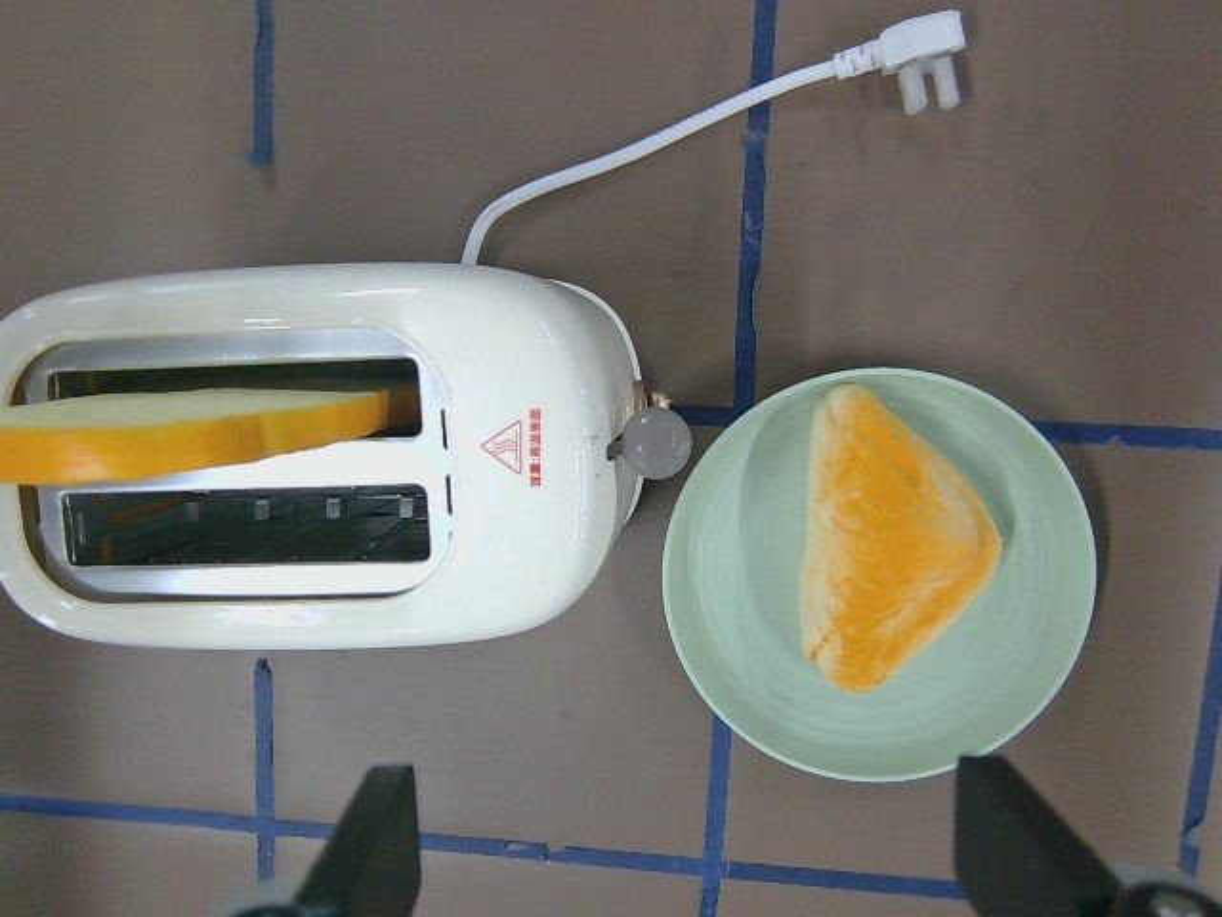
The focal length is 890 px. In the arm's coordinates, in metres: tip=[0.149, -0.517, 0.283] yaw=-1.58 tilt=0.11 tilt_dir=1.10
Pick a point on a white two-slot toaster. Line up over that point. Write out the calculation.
White two-slot toaster: at (518, 554)
Going straight down, the gripper lands at: (694, 541)
Error right in the picture ~ -0.056 m
Error up in the picture ~ 0.018 m
Picture right, in the arm's axes = (cos(yaw), sin(yaw)) = (cos(-1.58), sin(-1.58)) = (-0.009, -1.000)
Picture up, in the arm's axes = (-sin(yaw), cos(yaw)) = (1.000, -0.009)
Move = error right * picture right + error up * picture up = -0.056 * (-0.009, -1.000) + 0.018 * (1.000, -0.009) = (0.019, 0.056) m
New position = tip + move = (0.149, -0.517) + (0.019, 0.056) = (0.168, -0.461) m
Length of the move = sqrt(0.019**2 + 0.056**2) = 0.059 m
Lined up before moving (within 0.02 m)? 0.059 >= 0.02, so no
